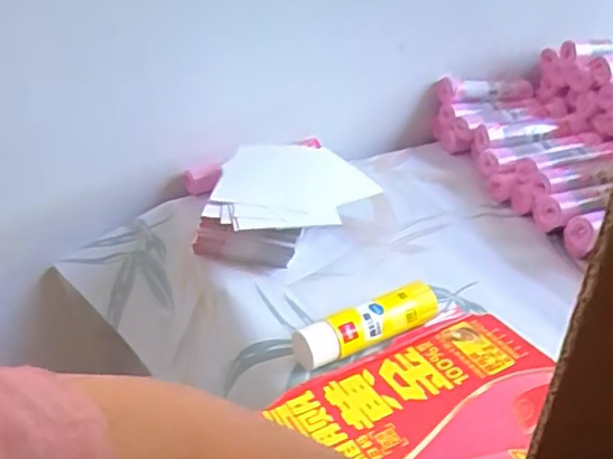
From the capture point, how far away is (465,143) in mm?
662

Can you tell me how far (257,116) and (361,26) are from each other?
10.8 cm

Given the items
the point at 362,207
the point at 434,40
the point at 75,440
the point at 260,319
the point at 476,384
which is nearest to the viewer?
the point at 75,440

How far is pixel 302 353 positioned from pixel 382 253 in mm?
151

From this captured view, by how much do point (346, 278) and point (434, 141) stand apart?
0.27 meters

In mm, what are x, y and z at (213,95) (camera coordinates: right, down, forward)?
(-64, -92, 436)

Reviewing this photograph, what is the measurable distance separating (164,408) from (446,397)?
0.772 feet

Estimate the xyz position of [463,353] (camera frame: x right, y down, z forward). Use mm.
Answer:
(105, 83, 433)

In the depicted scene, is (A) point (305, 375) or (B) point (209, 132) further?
(B) point (209, 132)

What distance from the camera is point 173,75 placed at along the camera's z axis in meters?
0.37

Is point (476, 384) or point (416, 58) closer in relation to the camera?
point (476, 384)

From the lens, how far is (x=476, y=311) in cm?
47.1

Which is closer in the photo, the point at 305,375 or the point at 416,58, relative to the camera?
the point at 305,375

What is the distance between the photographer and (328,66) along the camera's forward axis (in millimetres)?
489

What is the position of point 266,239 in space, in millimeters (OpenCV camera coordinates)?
(-31, 7, 481)

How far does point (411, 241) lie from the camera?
1.822 feet

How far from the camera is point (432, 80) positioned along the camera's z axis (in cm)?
65.1

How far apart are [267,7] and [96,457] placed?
0.22m

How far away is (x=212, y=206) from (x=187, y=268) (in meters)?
0.07

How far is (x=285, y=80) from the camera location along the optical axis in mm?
467

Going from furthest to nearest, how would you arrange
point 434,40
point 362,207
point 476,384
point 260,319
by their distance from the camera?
1. point 434,40
2. point 362,207
3. point 260,319
4. point 476,384

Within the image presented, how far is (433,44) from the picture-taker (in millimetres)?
599

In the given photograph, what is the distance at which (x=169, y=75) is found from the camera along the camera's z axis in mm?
368
